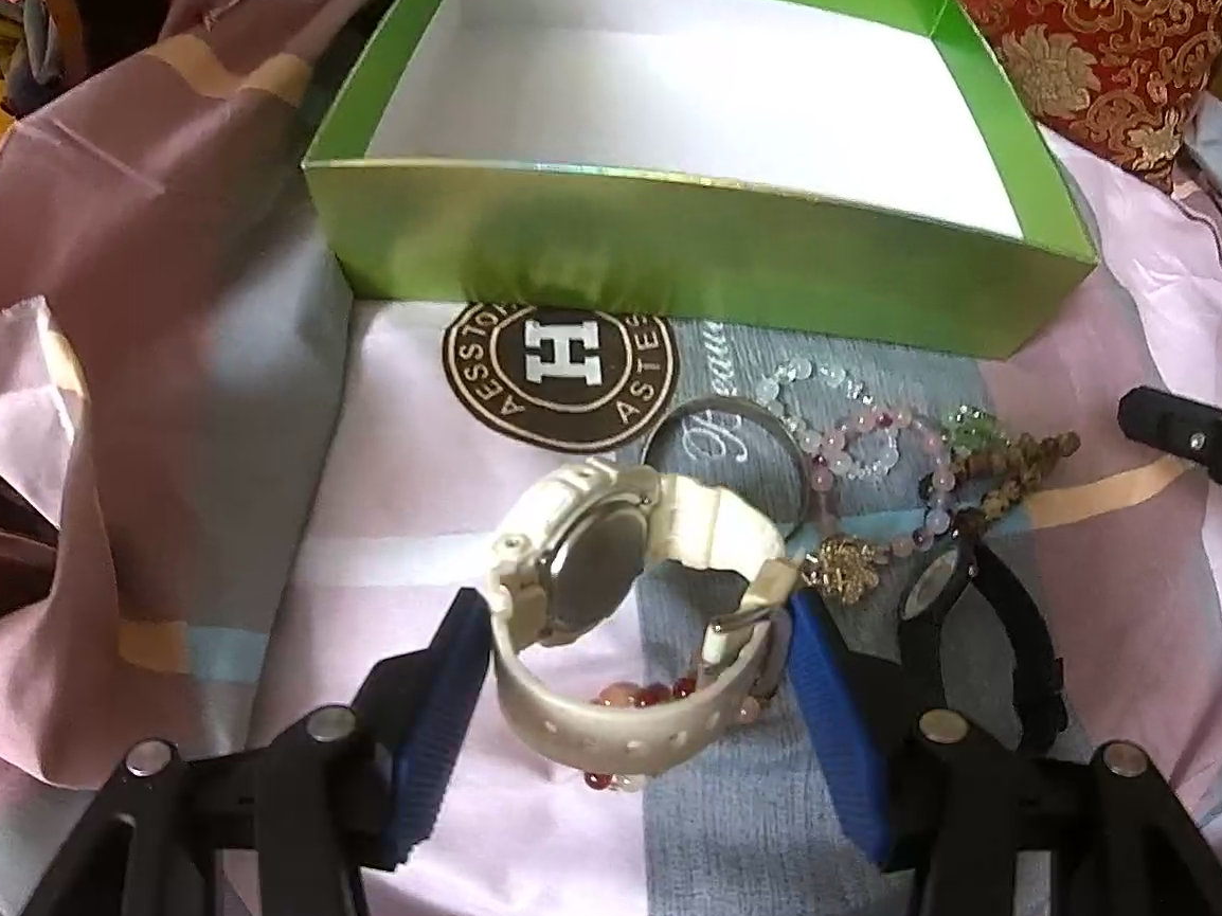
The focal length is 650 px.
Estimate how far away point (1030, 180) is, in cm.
22.3
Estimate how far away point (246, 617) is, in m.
0.157
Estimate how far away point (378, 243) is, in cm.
20.0
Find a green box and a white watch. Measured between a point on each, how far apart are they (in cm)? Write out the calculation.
Green box: pixel (591, 117), depth ≈ 28.3 cm
White watch: pixel (585, 532), depth ≈ 12.6 cm
Gap across the image ≈ 17.0 cm
Depth gap = 28.3 - 12.6 = 15.7 cm
Straight-line distance = √(gap across the image² + depth gap²) = √(17.0² + 15.7²) = 23.1 cm
